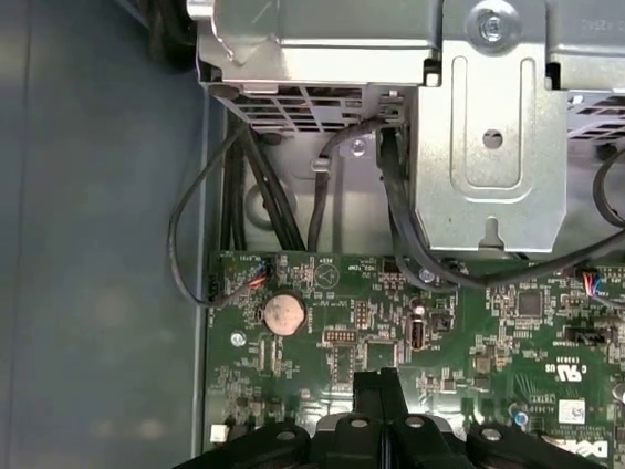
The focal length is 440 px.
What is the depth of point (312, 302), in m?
0.222
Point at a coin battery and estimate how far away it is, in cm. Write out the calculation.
Position in the image: (284, 315)
Edge pixels: (269, 329), (299, 299)
Span in pixels = √((299 - 269)² + (329 - 299)²) = 42 px
True span ≈ 2.1 cm
Distance from the camera = focal length · true span / span in pixels = 440 · 2.1 / 42 = 22.0 cm
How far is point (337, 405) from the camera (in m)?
0.220
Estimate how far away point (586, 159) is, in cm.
23.5
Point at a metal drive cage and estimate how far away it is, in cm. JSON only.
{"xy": [487, 126], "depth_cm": 14.0}
